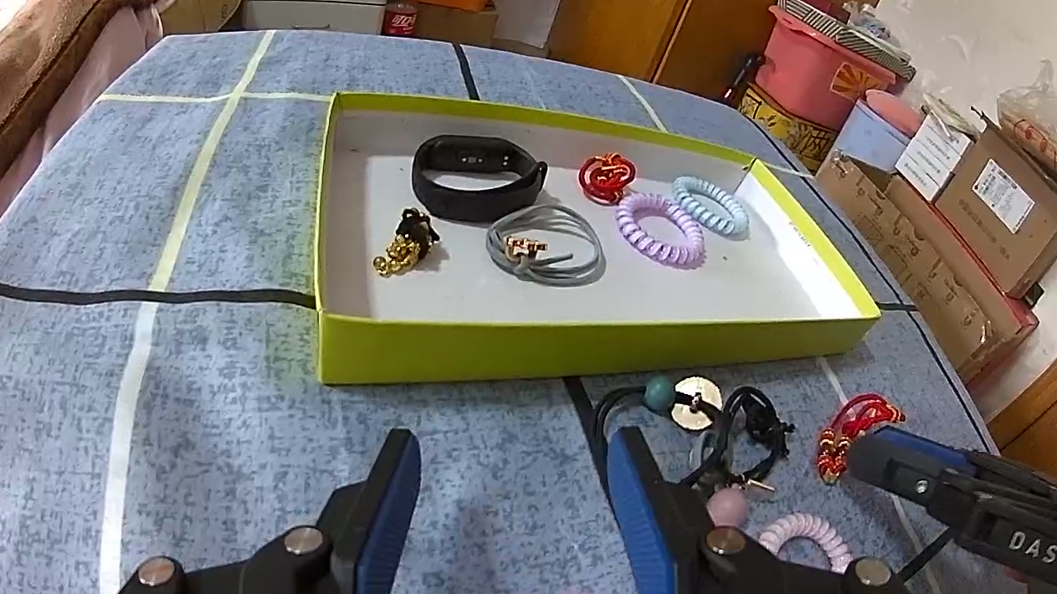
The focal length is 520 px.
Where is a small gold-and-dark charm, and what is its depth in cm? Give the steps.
Position in the image: (414, 233)
Edges: (390, 274), (426, 216)
Apparent size = sqrt((426 - 390)^2 + (274 - 216)^2) = 68 px
True size ≈ 2.8 cm
Distance from the camera = focal length * true size / apparent size = 520 * 2.8 / 68 = 21.4 cm
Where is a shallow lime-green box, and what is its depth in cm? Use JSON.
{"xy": [777, 294], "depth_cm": 26.8}
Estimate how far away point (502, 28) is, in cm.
167.0
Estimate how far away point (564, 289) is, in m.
0.218
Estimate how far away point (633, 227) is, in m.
0.253
